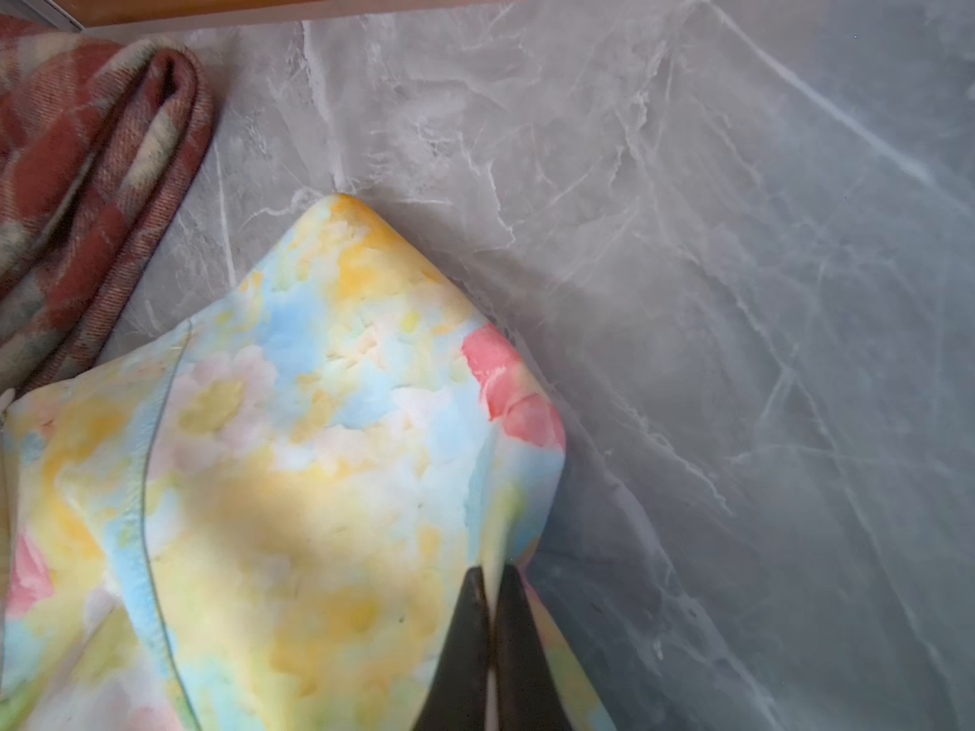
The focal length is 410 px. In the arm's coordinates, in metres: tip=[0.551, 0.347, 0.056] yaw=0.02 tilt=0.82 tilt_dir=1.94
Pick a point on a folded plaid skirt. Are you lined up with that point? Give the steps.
Folded plaid skirt: pixel (48, 189)
Where the gripper would land, going straight down: (529, 561)
Gap right in the picture ≈ -0.227 m
Gap up in the picture ≈ 0.154 m
Picture right, in the arm's axes = (cos(yaw), sin(yaw)) = (cos(0.02), sin(0.02)) = (1.000, 0.020)
Picture up, in the arm's axes = (-sin(yaw), cos(yaw)) = (-0.020, 1.000)
Move = gap right × picture right + gap up × picture up = -0.227 × (1.000, 0.020) + 0.154 × (-0.020, 1.000) = (-0.230, 0.149) m
New position = tip + move = (0.551, 0.347) + (-0.230, 0.149) = (0.321, 0.496) m
Distance to move = √((-0.230)² + 0.149²) = 0.274 m
Lined up (within 0.02 m)? 0.274 ≥ 0.02, so no
